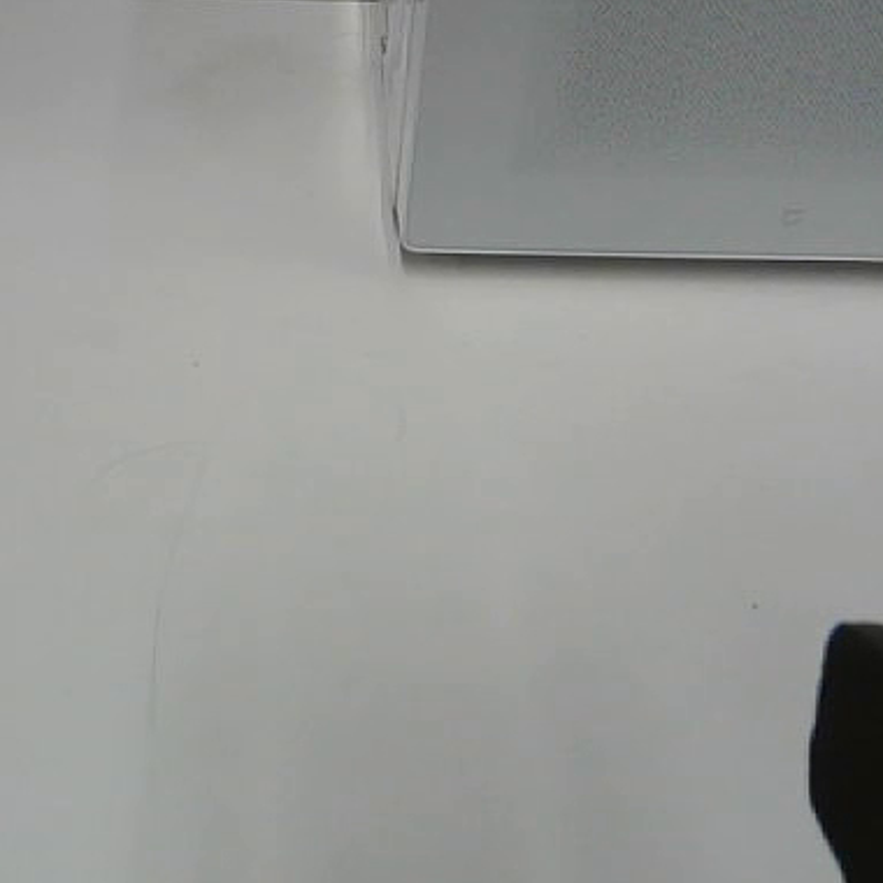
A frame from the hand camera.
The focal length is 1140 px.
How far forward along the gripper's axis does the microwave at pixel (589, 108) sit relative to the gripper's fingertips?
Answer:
39 cm ahead.
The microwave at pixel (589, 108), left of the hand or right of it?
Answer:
Right!
